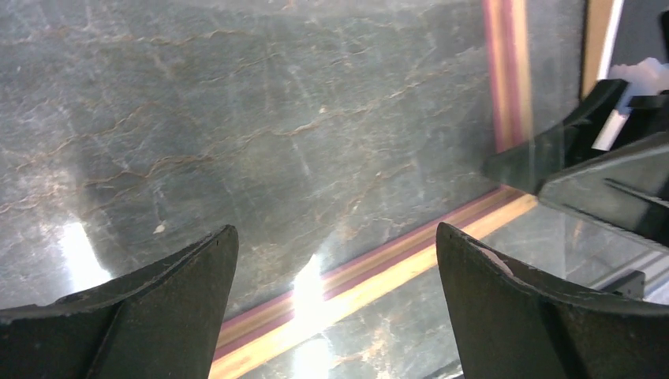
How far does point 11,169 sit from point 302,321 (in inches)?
5.75

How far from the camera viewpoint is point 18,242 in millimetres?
136

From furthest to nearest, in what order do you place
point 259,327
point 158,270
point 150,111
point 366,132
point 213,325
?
1. point 366,132
2. point 259,327
3. point 150,111
4. point 213,325
5. point 158,270

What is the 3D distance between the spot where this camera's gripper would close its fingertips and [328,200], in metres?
0.059

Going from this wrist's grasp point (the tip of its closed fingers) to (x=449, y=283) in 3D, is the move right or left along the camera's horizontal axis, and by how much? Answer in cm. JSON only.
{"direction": "right", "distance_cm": 4.3}

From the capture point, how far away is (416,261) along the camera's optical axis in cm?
22.4

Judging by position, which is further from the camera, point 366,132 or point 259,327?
point 366,132

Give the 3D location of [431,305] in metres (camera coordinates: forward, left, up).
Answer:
(0.264, -0.071, -0.089)

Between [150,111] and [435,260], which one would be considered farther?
[435,260]

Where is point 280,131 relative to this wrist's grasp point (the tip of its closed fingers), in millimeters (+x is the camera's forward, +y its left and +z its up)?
(37, 30, 51)

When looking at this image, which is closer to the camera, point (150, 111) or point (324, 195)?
point (150, 111)

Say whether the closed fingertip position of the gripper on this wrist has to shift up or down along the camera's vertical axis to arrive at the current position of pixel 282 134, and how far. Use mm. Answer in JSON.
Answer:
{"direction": "up", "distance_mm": 49}

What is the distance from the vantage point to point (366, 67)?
0.208m

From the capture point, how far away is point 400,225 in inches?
9.37

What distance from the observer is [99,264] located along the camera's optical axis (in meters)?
0.151

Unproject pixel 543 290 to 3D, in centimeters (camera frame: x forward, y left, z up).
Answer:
(7.8, -4.7, -2.3)

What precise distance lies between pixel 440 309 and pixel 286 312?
137mm

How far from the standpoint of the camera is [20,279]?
0.453 feet

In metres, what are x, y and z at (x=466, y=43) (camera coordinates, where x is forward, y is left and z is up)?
(0.249, -0.093, 0.108)

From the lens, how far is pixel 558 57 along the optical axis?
310 millimetres

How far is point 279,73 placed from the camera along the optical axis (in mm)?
182

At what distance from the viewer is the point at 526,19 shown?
28.1cm

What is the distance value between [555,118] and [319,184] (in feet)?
0.836

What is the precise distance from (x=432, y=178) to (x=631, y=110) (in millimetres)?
156

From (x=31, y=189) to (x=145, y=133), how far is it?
4.8 centimetres

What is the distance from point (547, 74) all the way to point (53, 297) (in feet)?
1.248

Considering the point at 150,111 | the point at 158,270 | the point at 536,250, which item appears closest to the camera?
the point at 158,270
